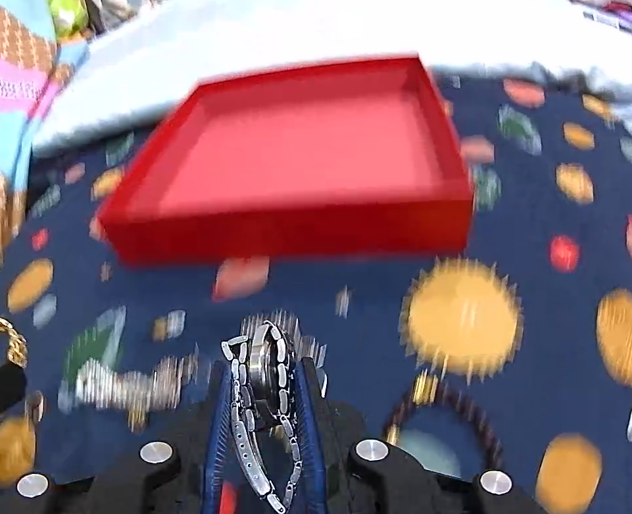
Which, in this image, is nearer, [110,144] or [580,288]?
[580,288]

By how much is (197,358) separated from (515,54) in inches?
17.85

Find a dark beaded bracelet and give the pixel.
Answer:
(452, 424)

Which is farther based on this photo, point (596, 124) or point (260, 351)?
point (596, 124)

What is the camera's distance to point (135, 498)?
0.056 meters

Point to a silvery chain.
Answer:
(124, 384)

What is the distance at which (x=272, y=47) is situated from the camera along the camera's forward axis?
49.2cm

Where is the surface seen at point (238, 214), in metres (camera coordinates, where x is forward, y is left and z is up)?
(0.233, 0.045, 0.025)

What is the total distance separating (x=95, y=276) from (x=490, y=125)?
0.369 m

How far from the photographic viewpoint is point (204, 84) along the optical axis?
406mm

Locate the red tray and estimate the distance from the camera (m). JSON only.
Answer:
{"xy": [295, 226], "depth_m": 0.236}

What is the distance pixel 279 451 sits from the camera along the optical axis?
173 millimetres

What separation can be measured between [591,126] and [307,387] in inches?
16.08

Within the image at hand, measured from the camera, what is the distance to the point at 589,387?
169 millimetres

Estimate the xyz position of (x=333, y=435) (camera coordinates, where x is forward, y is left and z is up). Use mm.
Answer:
(83, -4, -39)

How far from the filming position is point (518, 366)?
186 mm

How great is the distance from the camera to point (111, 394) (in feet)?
0.671

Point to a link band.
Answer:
(268, 370)

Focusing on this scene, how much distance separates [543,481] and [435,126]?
269 millimetres

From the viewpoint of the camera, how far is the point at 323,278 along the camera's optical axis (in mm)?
246

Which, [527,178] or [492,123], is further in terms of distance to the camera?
[492,123]
